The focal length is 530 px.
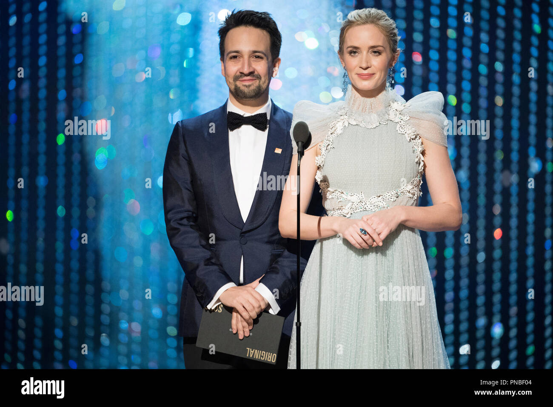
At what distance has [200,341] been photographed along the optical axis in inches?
90.5

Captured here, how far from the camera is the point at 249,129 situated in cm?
248

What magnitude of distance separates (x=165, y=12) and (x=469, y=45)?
5.26 ft

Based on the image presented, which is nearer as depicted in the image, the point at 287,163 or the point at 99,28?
the point at 287,163

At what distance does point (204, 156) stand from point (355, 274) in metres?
0.88

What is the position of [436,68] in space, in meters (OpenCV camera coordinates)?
(0.83, -0.70, 2.75)

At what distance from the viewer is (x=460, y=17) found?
276 centimetres

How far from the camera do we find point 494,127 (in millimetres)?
2779

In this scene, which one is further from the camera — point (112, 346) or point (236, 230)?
point (112, 346)

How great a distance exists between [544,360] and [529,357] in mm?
79

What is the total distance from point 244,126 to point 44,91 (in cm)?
121

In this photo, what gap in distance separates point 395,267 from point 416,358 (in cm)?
36

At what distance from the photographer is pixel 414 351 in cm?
204

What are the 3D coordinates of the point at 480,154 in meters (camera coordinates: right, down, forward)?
(1.07, -0.26, 2.78)

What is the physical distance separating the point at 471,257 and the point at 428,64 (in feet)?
3.38

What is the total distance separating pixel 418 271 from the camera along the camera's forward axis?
2.10 meters

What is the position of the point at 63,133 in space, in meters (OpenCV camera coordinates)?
(-1.16, -0.38, 2.89)

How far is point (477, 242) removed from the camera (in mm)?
2791

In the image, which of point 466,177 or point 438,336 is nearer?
point 438,336

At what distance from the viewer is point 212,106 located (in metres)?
2.81

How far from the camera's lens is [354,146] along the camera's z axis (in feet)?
6.97
